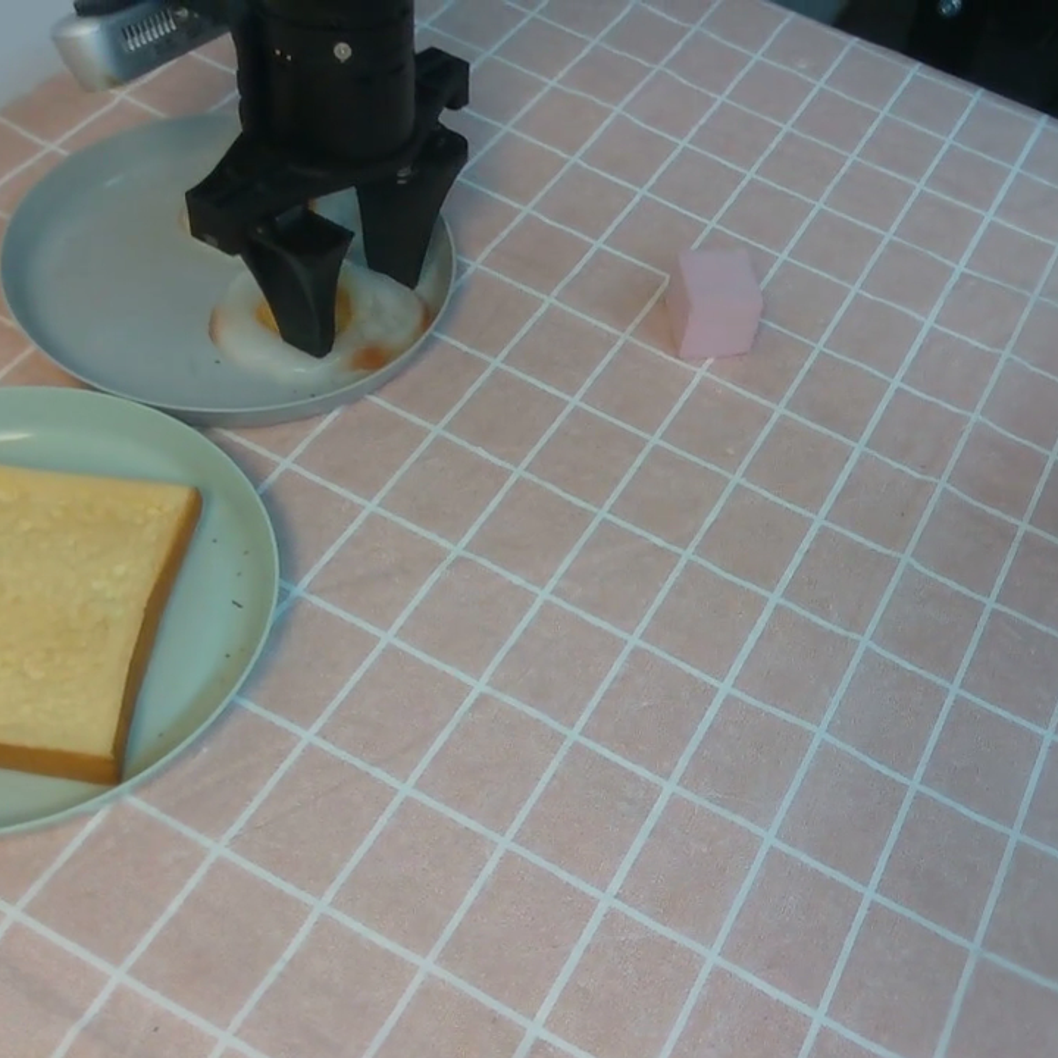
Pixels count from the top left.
If we keep only the pixel columns to the right of the egg at (378, 306)'s center, is the pink cube at (710, 284)'s center kept? Answer: Yes
If a cloth is pulled across the picture starting from the left edge, which gets covered first: the egg at (378, 306) or the pink cube at (710, 284)? Answer: The egg
